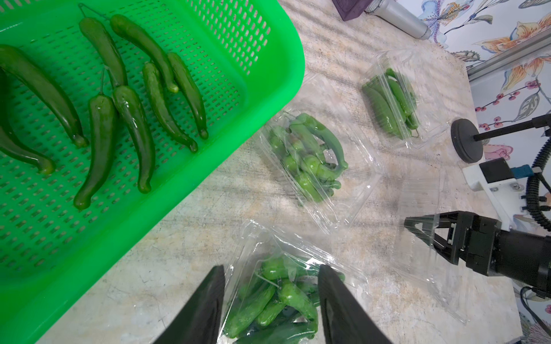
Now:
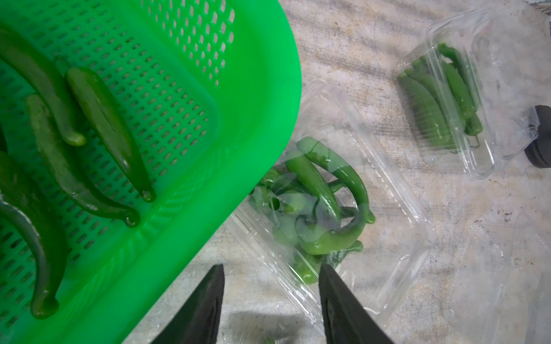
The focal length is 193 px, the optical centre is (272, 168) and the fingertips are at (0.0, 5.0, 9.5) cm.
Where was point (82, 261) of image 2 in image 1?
[159, 170]
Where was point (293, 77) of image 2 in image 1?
[301, 60]
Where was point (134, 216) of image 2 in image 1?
[195, 145]
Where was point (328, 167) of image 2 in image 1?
[319, 135]
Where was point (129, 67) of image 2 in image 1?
[194, 59]
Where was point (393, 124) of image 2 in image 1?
[360, 117]
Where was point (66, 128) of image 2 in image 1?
[169, 81]
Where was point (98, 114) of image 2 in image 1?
[184, 77]
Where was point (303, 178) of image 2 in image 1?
[302, 136]
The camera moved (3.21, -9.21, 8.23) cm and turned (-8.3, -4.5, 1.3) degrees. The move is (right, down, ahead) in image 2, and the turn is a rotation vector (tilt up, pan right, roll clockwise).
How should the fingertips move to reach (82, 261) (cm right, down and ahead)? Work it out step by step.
Same point in image 1: (159, 170)
Lens distortion: small
Without the rotation = (159, 170) rotated by (8.3, 4.5, -1.3) degrees = (177, 145)
Parallax in y = 145 - 261 = -116 px
Pixels from centre = 145 - 168 = -23 px
Depth = (focal length · move down - pixels from centre · move ahead) / parallax = (193 · (-9.21) - (-23) · 8.23) / (-116) = (-1777.53 - (-189.29)) / (-116) = -1588.24 / (-116) = 13.7 cm
Right of the camera ≈ -13.6 cm
Down from the camera ≈ 6.2 cm
Offset = (right, down, depth) - fingertips = (-13.6, 6.2, 13.7) - (0.0, 5.0, 9.5) = (-13.6, 1.2, 4.2) cm
Would closing now pinch that exact spot? no
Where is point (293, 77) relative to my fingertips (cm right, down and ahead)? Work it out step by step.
Same point in image 1: (301, 60)
Lens distortion: small, but non-square pixels can throw off triangulation
Estimated depth ≈ 10.7 cm
Right of the camera ≈ 1.1 cm
Down from the camera ≈ -4.7 cm
Offset = (right, down, depth) - fingertips = (1.1, -4.7, 10.7) - (0.0, 5.0, 9.5) = (1.1, -9.7, 1.2) cm
Would closing now pinch that exact spot? no
